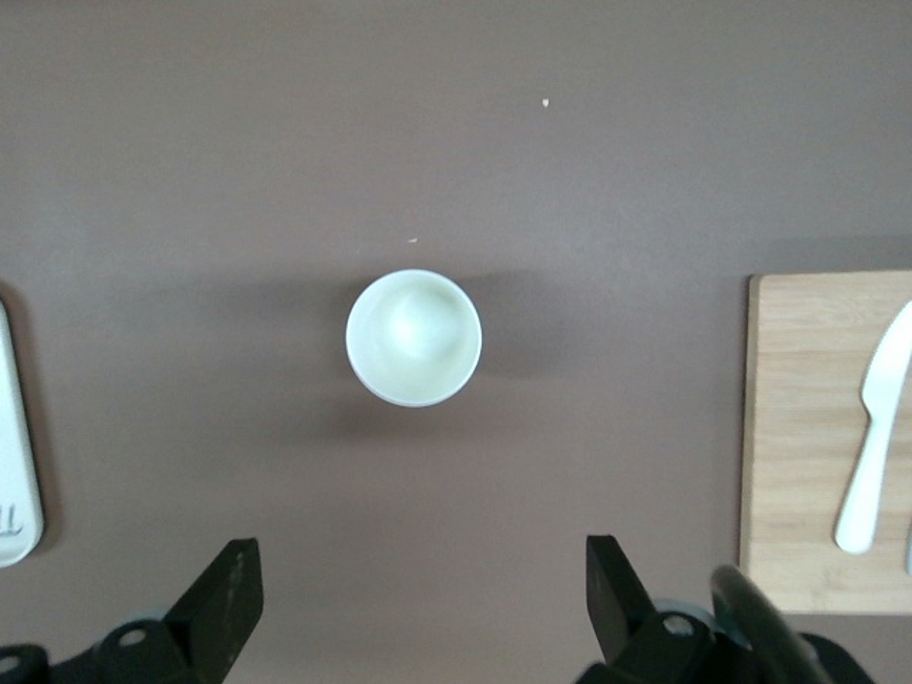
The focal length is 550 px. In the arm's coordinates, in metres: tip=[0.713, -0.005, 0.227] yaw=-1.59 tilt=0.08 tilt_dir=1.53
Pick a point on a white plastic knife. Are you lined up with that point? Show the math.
White plastic knife: at (872, 456)
Spot straight below the gripper: (465, 390)
Offset right in the picture ~ 0.272 m
Offset up in the picture ~ -0.042 m
Picture right, in the arm's axes = (cos(yaw), sin(yaw)) = (cos(-1.59), sin(-1.59)) = (-0.019, -1.000)
Picture up, in the arm's axes = (-sin(yaw), cos(yaw)) = (1.000, -0.019)
Move = offset right * picture right + offset up * picture up = 0.272 * (-0.019, -1.000) + (-0.042) * (1.000, -0.019) = (-0.047, -0.271) m
New position = tip + move = (0.713, -0.005) + (-0.047, -0.271) = (0.666, -0.276) m
Length of the move = sqrt((-0.047)**2 + (-0.271)**2) = 0.275 m
Lined up (within 0.02 m)? 0.275 >= 0.02, so no
